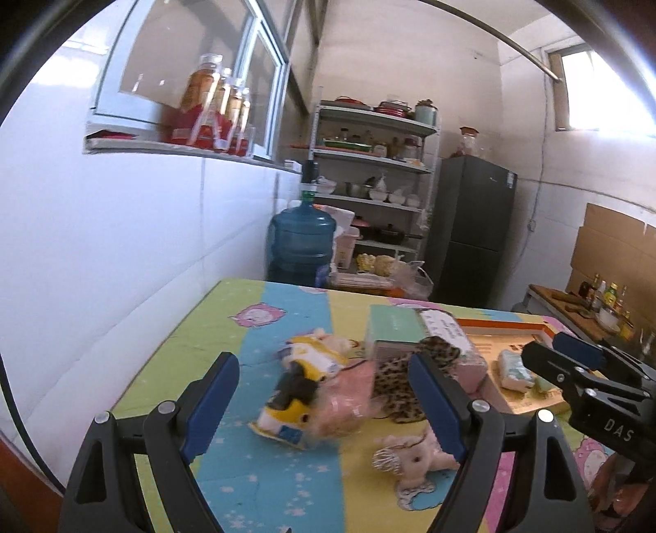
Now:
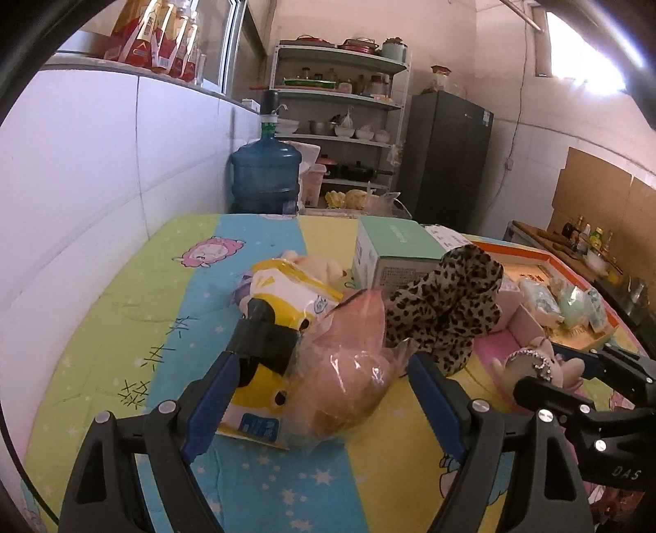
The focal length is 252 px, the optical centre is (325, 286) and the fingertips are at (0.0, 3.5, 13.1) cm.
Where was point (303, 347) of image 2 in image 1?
[320, 391]
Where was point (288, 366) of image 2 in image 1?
[310, 401]
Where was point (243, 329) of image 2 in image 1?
[286, 378]
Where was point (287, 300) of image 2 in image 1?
[314, 364]
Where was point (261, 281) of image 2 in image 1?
[298, 351]
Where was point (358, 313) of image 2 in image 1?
[356, 375]
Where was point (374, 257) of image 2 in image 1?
[373, 339]
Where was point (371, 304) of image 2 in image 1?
[366, 370]
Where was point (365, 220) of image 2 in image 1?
[373, 308]
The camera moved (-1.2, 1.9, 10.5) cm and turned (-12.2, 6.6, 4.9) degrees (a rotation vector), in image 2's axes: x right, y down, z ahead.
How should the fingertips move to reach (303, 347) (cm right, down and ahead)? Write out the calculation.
In image 1: (320, 391)
Lens distortion: too large to triangulate
Depth by eye ≈ 11.8 cm
Right of the camera = (x - centre x) · depth / focal length = (303 - 325) · 11.8 / 252 = -1.0 cm
Down from the camera = (y - centre y) · depth / focal length = (347 - 286) · 11.8 / 252 = 2.9 cm
From the fingertips = (right, down, depth) - fingertips = (-1.0, 2.9, 11.8) - (0.0, 3.5, 13.1) = (-1.0, -0.6, -1.3) cm
Between the fingers? yes
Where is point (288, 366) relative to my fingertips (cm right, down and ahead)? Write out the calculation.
In image 1: (310, 401)
Lens distortion: too large to triangulate
Depth by eye ≈ 12.1 cm
Right of the camera ≈ -1.9 cm
Down from the camera ≈ 4.0 cm
From the fingertips = (right, down, depth) - fingertips = (-1.9, 4.0, 12.1) - (0.0, 3.5, 13.1) = (-1.9, 0.5, -1.0) cm
Between the fingers? yes
